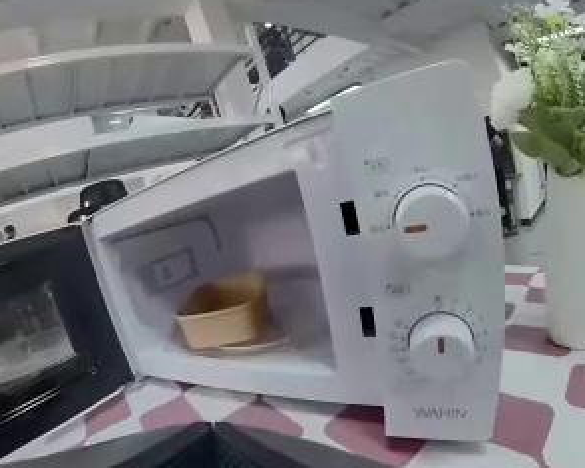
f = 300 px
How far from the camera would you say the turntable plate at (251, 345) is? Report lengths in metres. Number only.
0.323

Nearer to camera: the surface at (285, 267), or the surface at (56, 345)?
surface at (56, 345)

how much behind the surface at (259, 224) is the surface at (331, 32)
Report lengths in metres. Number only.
2.538

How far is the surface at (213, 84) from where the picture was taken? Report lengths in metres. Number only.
1.891

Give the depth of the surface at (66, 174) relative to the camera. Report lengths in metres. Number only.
1.237

